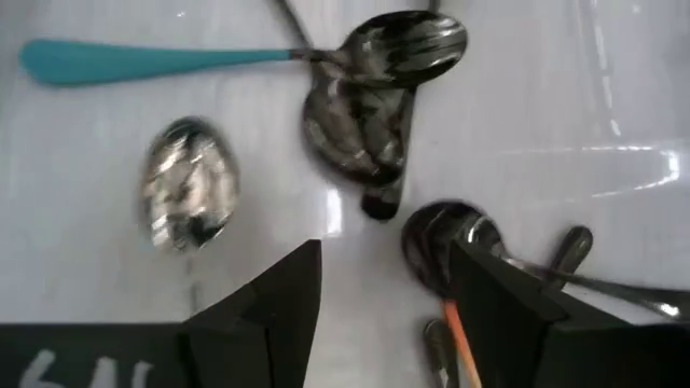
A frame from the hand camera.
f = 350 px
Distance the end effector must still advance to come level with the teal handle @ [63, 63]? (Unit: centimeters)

4.6 centimeters

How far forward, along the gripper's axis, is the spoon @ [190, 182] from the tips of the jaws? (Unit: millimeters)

38 millimeters

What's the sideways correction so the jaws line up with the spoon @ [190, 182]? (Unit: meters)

0.074 meters left

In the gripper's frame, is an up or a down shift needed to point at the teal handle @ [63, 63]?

up

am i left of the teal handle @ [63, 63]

no

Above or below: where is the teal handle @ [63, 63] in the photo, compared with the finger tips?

above

